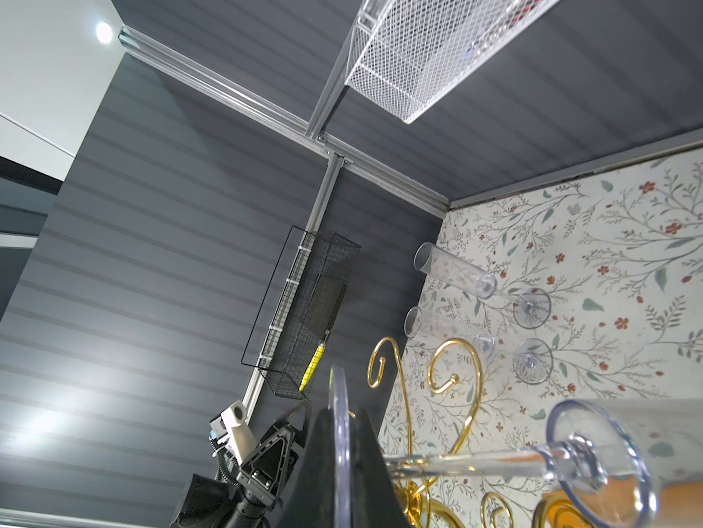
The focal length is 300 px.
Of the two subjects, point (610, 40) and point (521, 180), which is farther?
point (521, 180)

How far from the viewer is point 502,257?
651 millimetres

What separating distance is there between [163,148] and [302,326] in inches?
21.43

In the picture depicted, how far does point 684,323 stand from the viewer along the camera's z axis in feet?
1.190

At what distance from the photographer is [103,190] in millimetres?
679

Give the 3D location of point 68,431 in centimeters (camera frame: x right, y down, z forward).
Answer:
(-64.7, 35.8, 66.6)

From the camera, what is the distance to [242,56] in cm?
62.5

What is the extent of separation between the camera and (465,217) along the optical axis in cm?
82.2

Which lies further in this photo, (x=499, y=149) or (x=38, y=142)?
(x=38, y=142)

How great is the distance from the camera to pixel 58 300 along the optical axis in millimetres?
655

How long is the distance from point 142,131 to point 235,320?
493 millimetres

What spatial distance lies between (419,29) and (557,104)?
0.307 metres

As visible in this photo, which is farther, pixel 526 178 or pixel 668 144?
pixel 526 178

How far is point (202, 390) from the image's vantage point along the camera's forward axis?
75.4 centimetres

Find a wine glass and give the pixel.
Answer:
(485, 461)

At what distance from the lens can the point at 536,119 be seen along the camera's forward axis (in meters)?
0.516

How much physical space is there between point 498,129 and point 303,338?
0.642 meters

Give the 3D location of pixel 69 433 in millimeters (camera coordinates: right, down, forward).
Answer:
(-645, 363, 666)
